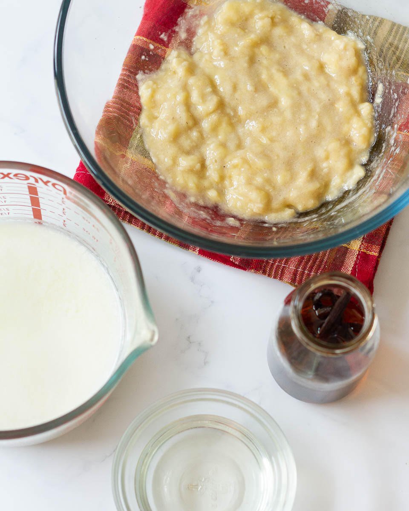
The red plaid kitchen towel at x=276, y=268 appears at a camera distance of 28.5 in.
The distance of the red plaid kitchen towel at x=276, y=268 from the bottle neck at x=338, y=288 is about 3.3 in.
Seen from the camera, the bottle opening lies at a depth of 25.1 in.
In the real scene, point x=337, y=338 and the bottle opening at x=332, y=313 are separated by 0.7 in, point to point.
